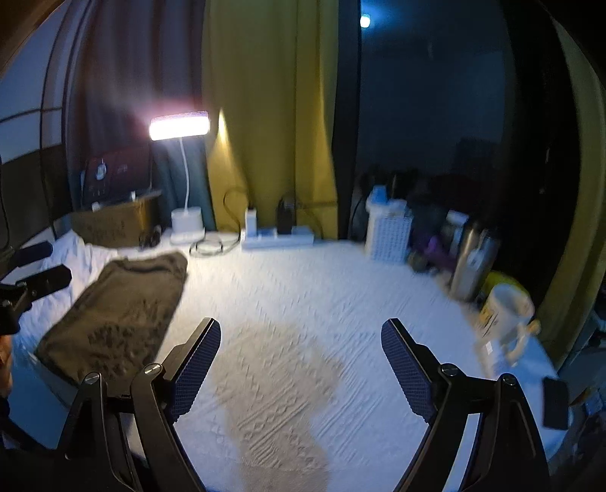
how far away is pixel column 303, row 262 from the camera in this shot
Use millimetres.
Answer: 526 mm
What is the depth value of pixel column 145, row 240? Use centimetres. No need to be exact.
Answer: 54 cm
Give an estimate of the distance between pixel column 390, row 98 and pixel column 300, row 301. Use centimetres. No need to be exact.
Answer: 55 cm
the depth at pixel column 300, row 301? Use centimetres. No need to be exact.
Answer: 41 cm
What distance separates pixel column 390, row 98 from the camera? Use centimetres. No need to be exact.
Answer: 48 cm
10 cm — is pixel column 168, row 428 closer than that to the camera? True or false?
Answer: true
